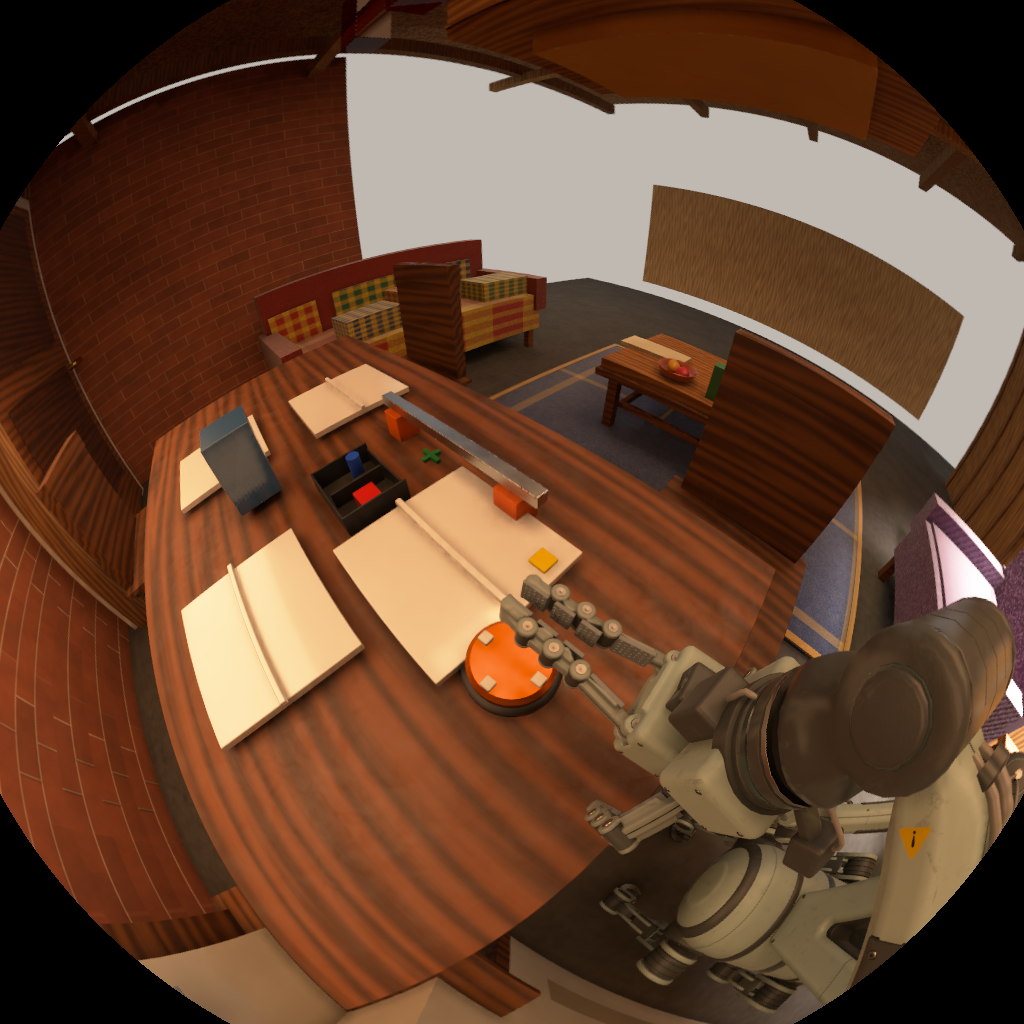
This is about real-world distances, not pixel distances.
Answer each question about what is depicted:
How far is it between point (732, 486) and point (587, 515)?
0.589 m

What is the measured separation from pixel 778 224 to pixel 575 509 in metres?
7.084

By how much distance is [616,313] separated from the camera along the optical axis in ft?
12.662

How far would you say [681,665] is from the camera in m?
0.206

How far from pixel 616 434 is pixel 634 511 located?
1533 millimetres

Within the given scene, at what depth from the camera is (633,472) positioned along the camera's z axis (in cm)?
174.3

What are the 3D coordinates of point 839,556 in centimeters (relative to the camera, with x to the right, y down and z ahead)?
(179.8, 24.4, 133.1)

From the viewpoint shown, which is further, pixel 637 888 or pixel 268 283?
pixel 268 283

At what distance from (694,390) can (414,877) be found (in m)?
1.915

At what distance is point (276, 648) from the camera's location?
369 millimetres

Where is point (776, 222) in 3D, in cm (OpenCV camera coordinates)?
(447.2, -489.4, 326.8)

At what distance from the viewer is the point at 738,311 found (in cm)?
489.3

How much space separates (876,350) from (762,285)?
7.844 ft

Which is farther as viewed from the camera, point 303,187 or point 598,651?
point 303,187

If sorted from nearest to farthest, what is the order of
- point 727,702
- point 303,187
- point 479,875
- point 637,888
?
point 727,702
point 479,875
point 637,888
point 303,187

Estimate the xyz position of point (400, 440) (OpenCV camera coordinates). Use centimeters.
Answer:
(-22.9, -14.7, 68.8)

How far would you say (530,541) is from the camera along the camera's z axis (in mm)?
491

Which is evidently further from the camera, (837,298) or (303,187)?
(837,298)

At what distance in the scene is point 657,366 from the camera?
1.679m

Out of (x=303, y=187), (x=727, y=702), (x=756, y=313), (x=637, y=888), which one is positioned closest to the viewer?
(x=727, y=702)

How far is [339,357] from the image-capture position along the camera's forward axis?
105.6 cm

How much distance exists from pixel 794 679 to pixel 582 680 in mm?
145

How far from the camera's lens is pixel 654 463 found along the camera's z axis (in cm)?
179.5
